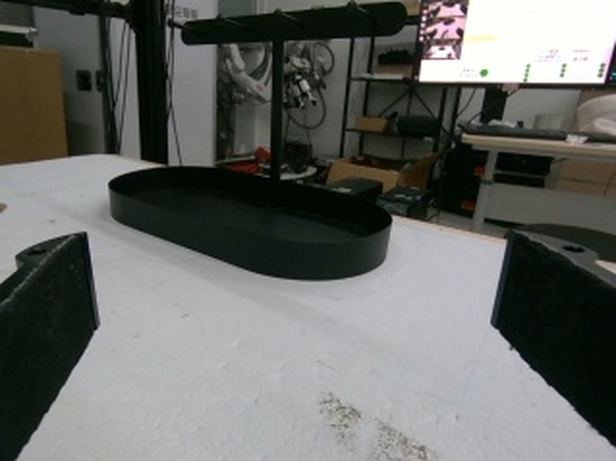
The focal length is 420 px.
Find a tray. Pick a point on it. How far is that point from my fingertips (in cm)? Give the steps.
Where the fingertips would meet: at (282, 263), depth ≈ 11.2 cm
Tray: at (244, 205), depth ≈ 46.9 cm
Ahead = object depth − fingertip depth = 46.9 − 11.2 = 35.7 cm
Right of the fingertips ≈ -1.3 cm
Down from the fingertips ≈ -3.9 cm
Distance = √(ahead² + right² + down²) = √(35.7² + (-1.3)² + (-3.9)²) = 35.9 cm
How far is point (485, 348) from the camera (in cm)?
22.5
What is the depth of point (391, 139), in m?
3.206
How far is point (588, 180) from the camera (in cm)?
192.2
